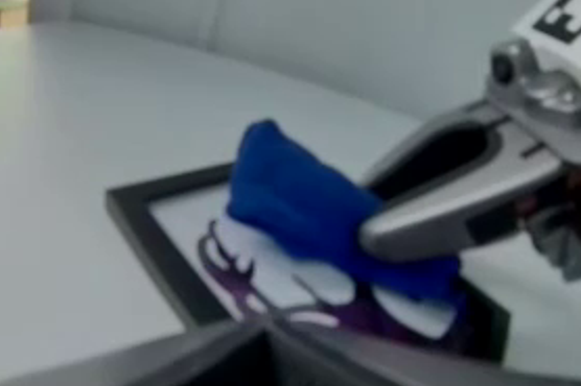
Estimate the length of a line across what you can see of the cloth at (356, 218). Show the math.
True span ≈ 4.5 cm
Edges: (324, 263), (375, 192)
Apparent span = √((375 − 324)² + (263 − 192)²) = 87 px
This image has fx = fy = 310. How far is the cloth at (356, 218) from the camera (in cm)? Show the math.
Distance from the camera = focal length × true span ÷ apparent span = 310 × 4.5 ÷ 87 = 16.0 cm
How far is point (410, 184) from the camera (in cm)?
18.2
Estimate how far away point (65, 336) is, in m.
0.100
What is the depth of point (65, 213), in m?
0.150
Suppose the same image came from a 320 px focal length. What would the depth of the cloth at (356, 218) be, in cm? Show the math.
Distance from the camera = focal length × true span ÷ apparent span = 320 × 4.5 ÷ 87 = 16.6 cm
